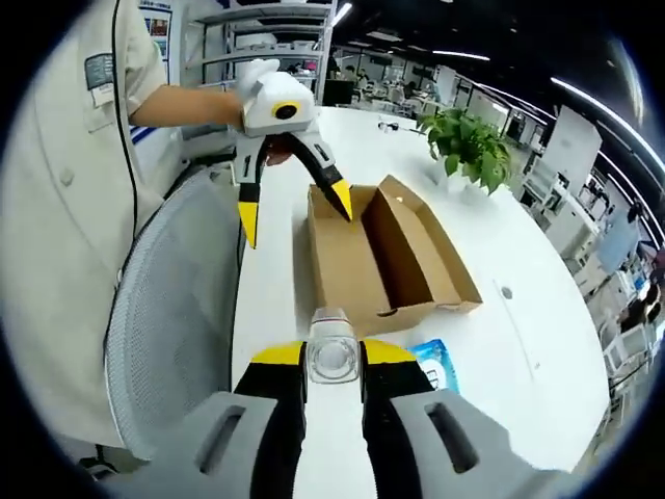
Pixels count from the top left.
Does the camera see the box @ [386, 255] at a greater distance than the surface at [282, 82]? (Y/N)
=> Y
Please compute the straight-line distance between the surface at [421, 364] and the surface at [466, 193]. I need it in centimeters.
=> 71.5 centimetres
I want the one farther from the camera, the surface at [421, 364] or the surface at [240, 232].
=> the surface at [240, 232]
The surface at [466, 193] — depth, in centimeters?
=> 72.7 centimetres
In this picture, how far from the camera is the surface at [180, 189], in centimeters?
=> 28.5 centimetres
